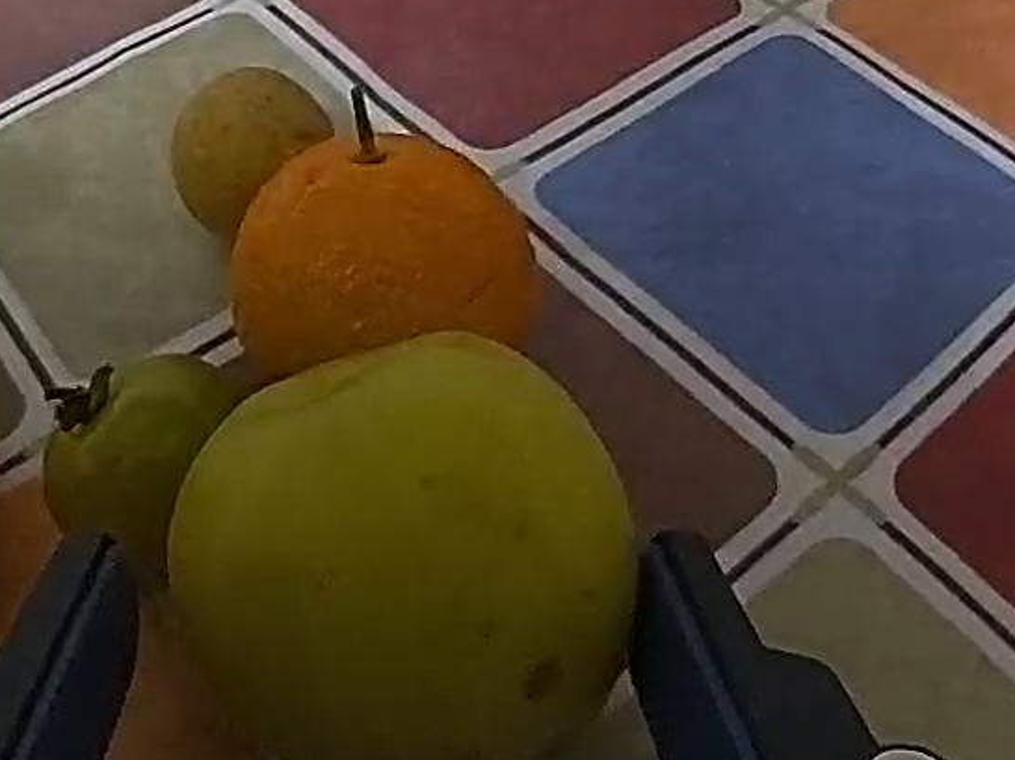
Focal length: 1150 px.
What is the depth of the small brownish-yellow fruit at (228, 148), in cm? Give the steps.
True size ≈ 2.6 cm
Edges: (180, 198), (295, 81)
Size in the image = √((295 - 180)² + (198 - 81)²) = 164 px
Distance = focal length × true size / size in the image = 1150 × 2.6 / 164 = 18.2 cm
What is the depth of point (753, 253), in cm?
17.6
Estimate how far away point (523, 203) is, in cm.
18.8
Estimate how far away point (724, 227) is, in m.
0.18
